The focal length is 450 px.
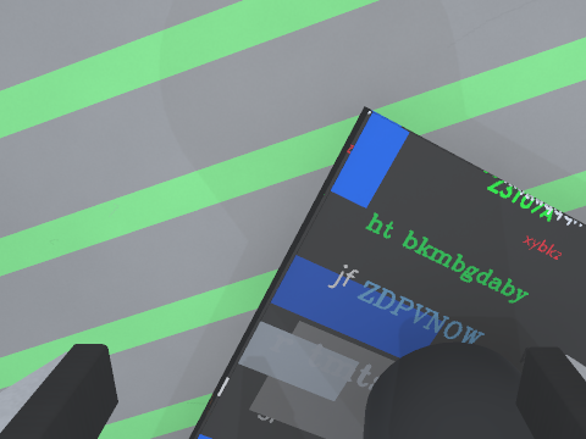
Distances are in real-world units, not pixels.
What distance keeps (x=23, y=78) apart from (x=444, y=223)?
5.41 inches

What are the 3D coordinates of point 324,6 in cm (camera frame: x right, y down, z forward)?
(0.9, -6.3, 13.3)

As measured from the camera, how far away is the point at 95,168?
0.153 metres

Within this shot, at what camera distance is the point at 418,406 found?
0.127m

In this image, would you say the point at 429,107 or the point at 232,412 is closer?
the point at 429,107

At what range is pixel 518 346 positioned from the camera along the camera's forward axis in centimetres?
15.4

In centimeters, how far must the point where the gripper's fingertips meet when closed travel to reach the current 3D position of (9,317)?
14.0

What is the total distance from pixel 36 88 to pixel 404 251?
0.412 feet

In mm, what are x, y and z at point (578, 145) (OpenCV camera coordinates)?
(95, -25, 143)

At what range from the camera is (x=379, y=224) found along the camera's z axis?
0.141 metres

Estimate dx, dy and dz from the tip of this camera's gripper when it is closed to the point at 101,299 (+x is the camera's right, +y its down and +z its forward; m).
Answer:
(-0.074, -0.001, 0.084)

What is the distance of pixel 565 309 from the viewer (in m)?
0.148

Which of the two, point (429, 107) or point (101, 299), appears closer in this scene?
point (429, 107)

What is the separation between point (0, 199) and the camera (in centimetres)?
15.8

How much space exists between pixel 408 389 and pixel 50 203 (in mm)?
132

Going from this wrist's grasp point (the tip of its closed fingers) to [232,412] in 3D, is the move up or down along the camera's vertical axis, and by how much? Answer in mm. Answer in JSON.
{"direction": "down", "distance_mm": 41}

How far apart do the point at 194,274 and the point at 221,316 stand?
19 millimetres

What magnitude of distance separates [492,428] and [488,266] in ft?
0.175

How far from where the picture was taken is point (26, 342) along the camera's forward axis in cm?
17.8

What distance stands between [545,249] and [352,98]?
0.261ft

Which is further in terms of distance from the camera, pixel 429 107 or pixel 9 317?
pixel 9 317

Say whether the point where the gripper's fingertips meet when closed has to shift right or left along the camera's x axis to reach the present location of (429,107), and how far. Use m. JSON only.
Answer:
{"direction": "right", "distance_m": 0.039}

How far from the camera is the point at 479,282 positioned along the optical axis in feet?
0.479

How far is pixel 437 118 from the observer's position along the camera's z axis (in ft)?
0.467

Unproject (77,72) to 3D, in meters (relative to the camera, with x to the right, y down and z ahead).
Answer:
(-0.065, -0.045, 0.143)
